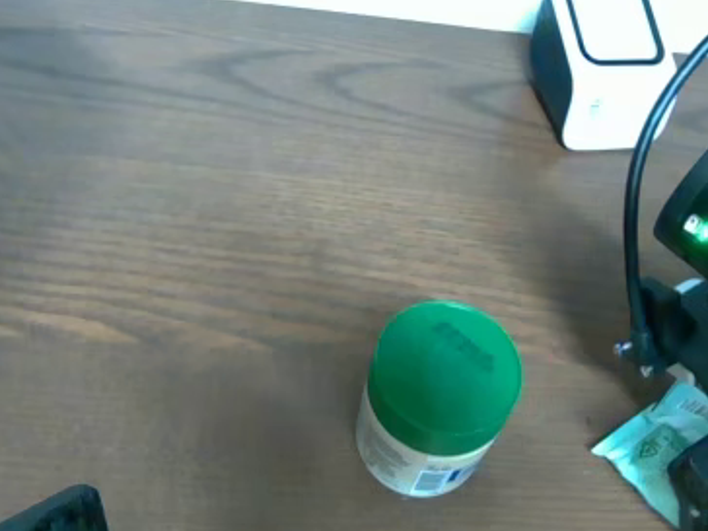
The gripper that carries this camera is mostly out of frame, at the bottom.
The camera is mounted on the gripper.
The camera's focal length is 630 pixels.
1. Straight-line distance, gripper fingertips to the green-lidded jar (inches)?
Approximately 6.7 inches.
